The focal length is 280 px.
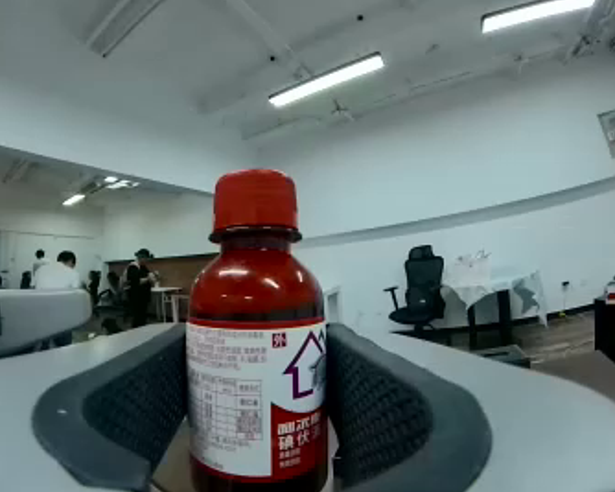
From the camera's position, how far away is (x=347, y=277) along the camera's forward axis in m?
4.316

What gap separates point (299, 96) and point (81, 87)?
235.6 cm

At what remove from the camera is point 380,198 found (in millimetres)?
4028

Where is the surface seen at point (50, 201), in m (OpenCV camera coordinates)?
(-6.993, -0.929, 5.679)

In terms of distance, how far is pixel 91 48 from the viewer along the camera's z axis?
1.969m

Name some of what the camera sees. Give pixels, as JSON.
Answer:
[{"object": "white label", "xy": [256, 356]}]

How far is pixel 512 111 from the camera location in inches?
124.68

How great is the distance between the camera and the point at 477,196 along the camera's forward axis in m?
3.484

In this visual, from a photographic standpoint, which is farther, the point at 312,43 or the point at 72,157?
the point at 312,43

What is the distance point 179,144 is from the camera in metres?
3.114

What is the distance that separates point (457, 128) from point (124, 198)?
25.861 ft

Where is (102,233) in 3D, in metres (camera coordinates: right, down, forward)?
(-6.018, -0.173, 6.942)

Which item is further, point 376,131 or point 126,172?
point 376,131

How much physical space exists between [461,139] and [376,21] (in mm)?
1943

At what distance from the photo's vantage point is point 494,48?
9.370 feet

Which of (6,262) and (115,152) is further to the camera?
(6,262)

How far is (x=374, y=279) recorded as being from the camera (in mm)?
4151

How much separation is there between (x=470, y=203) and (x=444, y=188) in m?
0.392
